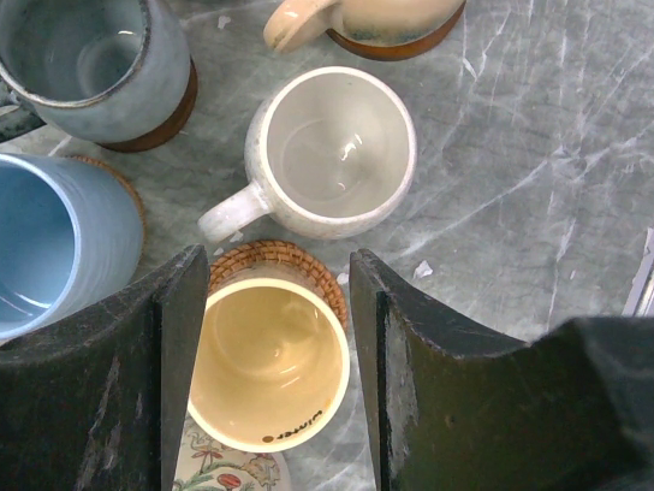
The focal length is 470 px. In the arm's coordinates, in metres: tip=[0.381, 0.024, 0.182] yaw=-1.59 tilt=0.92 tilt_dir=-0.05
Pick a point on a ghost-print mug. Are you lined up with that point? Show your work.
Ghost-print mug: at (90, 54)
Going straight down, the gripper lands at: (283, 233)
Gap right in the picture: about -0.126 m
Gap up in the picture: about 0.116 m
Picture right, in the arm's axes = (cos(yaw), sin(yaw)) = (cos(-1.59), sin(-1.59)) = (-0.019, -1.000)
Picture up, in the arm's axes = (-sin(yaw), cos(yaw)) = (1.000, -0.019)
Move = gap right * picture right + gap up * picture up = -0.126 * (-0.019, -1.000) + 0.116 * (1.000, -0.019) = (0.118, 0.124) m
New position = tip + move = (0.381, 0.024) + (0.118, 0.124) = (0.499, 0.148) m
Distance to move = sqrt(0.118^2 + 0.124^2) = 0.171 m
Lined up (within 0.02 m)? 0.171 >= 0.02, so no
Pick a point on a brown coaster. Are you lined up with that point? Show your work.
Brown coaster: at (261, 250)
Going straight down, the gripper lands at: (283, 233)
Gap right in the picture: about -0.015 m
Gap up in the picture: about -0.011 m
Picture right, in the arm's axes = (cos(yaw), sin(yaw)) = (cos(-1.59), sin(-1.59)) = (-0.019, -1.000)
Picture up, in the arm's axes = (-sin(yaw), cos(yaw)) = (1.000, -0.019)
Move = gap right * picture right + gap up * picture up = -0.015 * (-0.019, -1.000) + (-0.011) * (1.000, -0.019) = (-0.011, 0.015) m
New position = tip + move = (0.381, 0.024) + (-0.011, 0.015) = (0.370, 0.039) m
Distance to move = sqrt((-0.011)^2 + 0.015^2) = 0.019 m
Lined up (within 0.02 m)? 0.019 < 0.02, so yes
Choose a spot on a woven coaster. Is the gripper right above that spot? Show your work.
Woven coaster: at (123, 183)
Going straight down, the gripper lands at: (283, 233)
Gap right in the picture: about -0.106 m
Gap up in the picture: about 0.033 m
Picture right, in the arm's axes = (cos(yaw), sin(yaw)) = (cos(-1.59), sin(-1.59)) = (-0.019, -1.000)
Picture up, in the arm's axes = (-sin(yaw), cos(yaw)) = (1.000, -0.019)
Move = gap right * picture right + gap up * picture up = -0.106 * (-0.019, -1.000) + 0.033 * (1.000, -0.019) = (0.035, 0.105) m
New position = tip + move = (0.381, 0.024) + (0.035, 0.105) = (0.416, 0.129) m
Distance to move = sqrt(0.035^2 + 0.105^2) = 0.111 m
Lined up (within 0.02 m)? 0.111 >= 0.02, so no
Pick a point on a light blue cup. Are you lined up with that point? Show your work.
Light blue cup: at (18, 241)
Going straight down, the gripper lands at: (283, 233)
Gap right in the picture: about -0.172 m
Gap up in the picture: about -0.005 m
Picture right, in the arm's axes = (cos(yaw), sin(yaw)) = (cos(-1.59), sin(-1.59)) = (-0.019, -1.000)
Picture up, in the arm's axes = (-sin(yaw), cos(yaw)) = (1.000, -0.019)
Move = gap right * picture right + gap up * picture up = -0.172 * (-0.019, -1.000) + (-0.005) * (1.000, -0.019) = (-0.002, 0.172) m
New position = tip + move = (0.381, 0.024) + (-0.002, 0.172) = (0.379, 0.196) m
Distance to move = sqrt((-0.002)^2 + 0.172^2) = 0.172 m
Lined up (within 0.02 m)? 0.172 >= 0.02, so no
